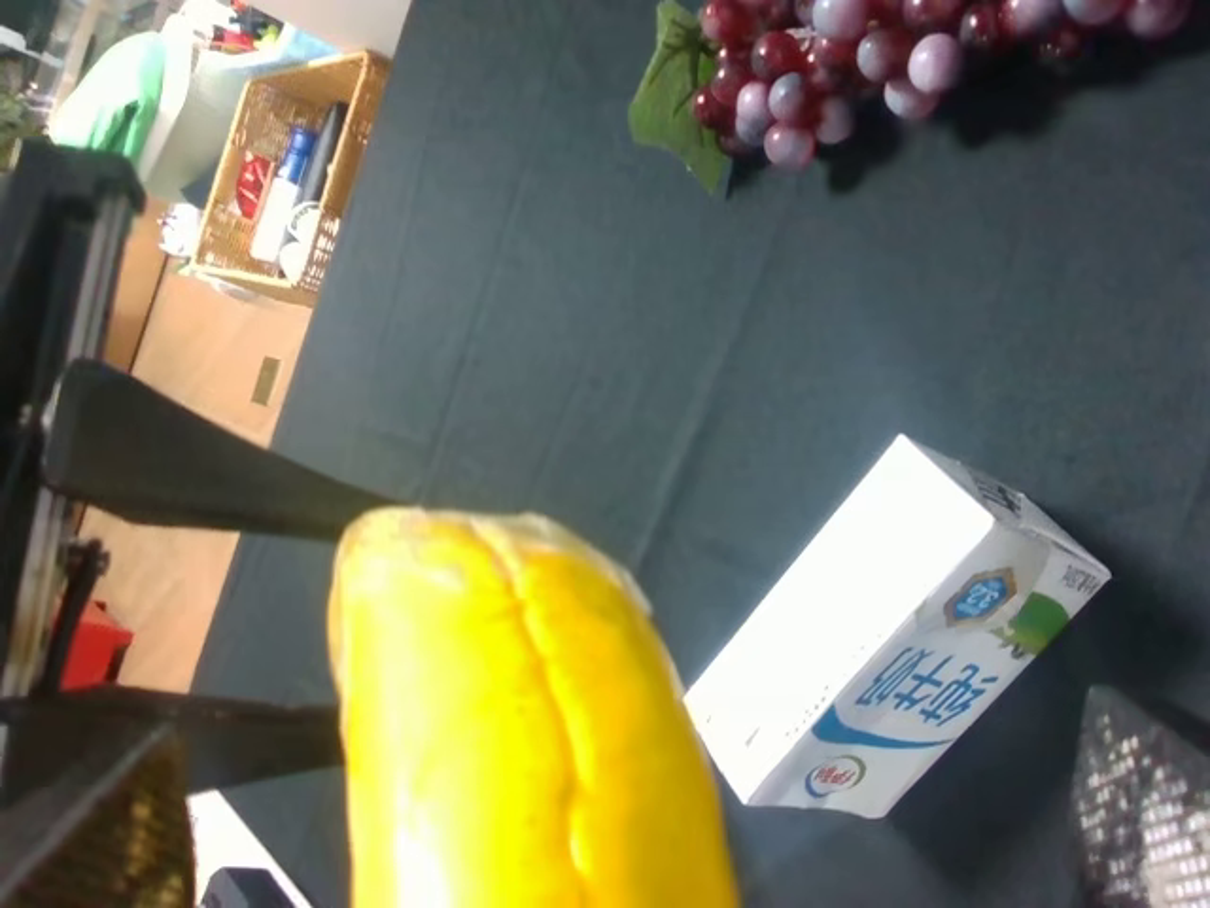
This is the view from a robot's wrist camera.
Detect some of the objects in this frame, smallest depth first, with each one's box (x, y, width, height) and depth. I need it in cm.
white milk carton: [684, 435, 426, 382]; 30.3 cm
red grape bunch: [692, 0, 501, 168]; 43.7 cm
wicker basket: [193, 51, 196, 255]; 147.6 cm

